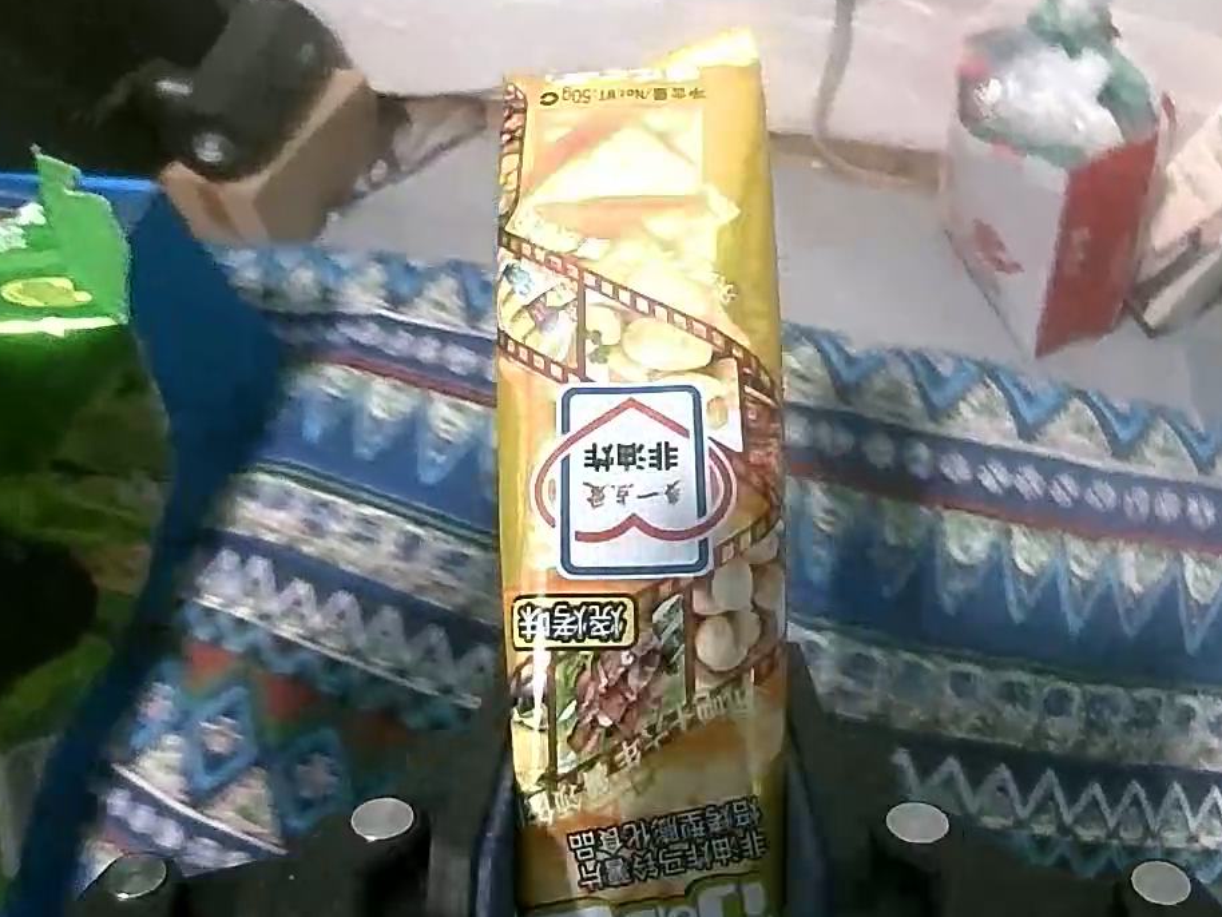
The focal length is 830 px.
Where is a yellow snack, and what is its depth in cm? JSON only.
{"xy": [635, 197], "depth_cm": 11.1}
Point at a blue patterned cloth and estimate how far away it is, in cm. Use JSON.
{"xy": [1134, 631], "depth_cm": 25.6}
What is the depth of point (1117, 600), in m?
0.260
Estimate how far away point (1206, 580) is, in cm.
25.2
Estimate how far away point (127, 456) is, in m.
0.113
